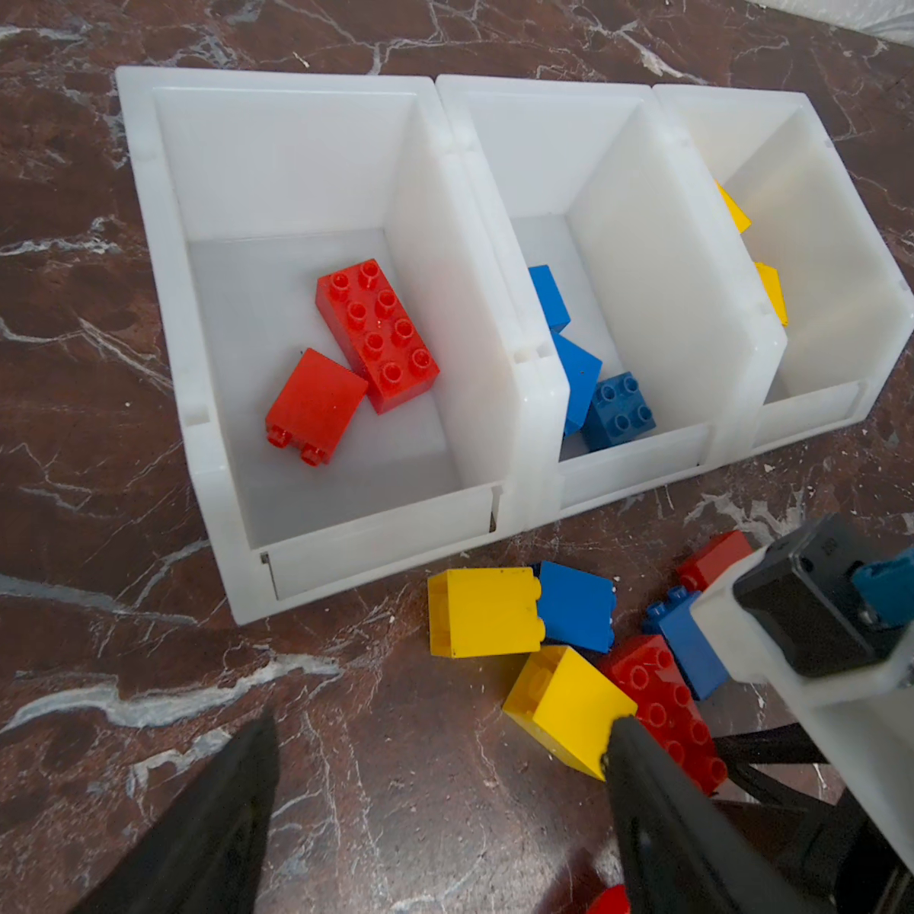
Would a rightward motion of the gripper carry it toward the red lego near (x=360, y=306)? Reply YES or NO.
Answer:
NO
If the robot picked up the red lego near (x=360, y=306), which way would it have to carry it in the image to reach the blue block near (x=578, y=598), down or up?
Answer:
down
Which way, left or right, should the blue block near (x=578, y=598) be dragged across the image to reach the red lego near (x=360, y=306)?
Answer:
left
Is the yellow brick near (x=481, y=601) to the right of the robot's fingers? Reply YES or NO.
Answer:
YES
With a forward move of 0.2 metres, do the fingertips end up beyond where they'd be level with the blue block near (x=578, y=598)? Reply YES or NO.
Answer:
YES
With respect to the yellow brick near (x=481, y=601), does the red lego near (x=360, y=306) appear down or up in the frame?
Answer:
up
